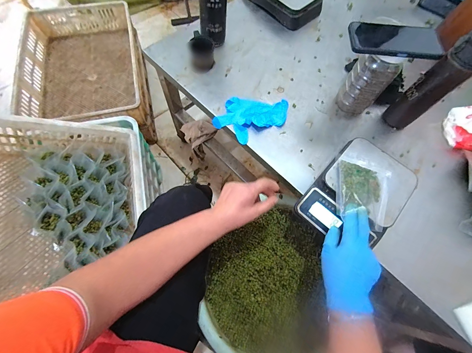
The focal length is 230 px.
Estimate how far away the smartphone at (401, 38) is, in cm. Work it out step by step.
Edge pixels: (349, 38), (440, 45)
Actual size parallel to the image plane ≈ 17.2 cm
Apparent size = sqrt((440 - 349)^2 + (45 - 38)^2) = 91 px
Distance = focal length * actual size / apparent size = 230 * 17.2 / 91 = 43.5 cm
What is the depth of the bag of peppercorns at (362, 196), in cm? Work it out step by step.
Edge pixels: (339, 159), (381, 231)
Actual size parallel to the image plane ≈ 15.0 cm
Apparent size = sqrt((381 - 339)^2 + (231 - 159)^2) = 83 px
Distance = focal length * actual size / apparent size = 230 * 15.0 / 83 = 41.6 cm
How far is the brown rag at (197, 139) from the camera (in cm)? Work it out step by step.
Edge pixels: (200, 119), (200, 161)
Actual size parallel to the image plane ≈ 15.3 cm
Apparent size = 161 - 119 = 42 px
Distance = focal length * actual size / apparent size = 230 * 15.3 / 42 = 83.8 cm
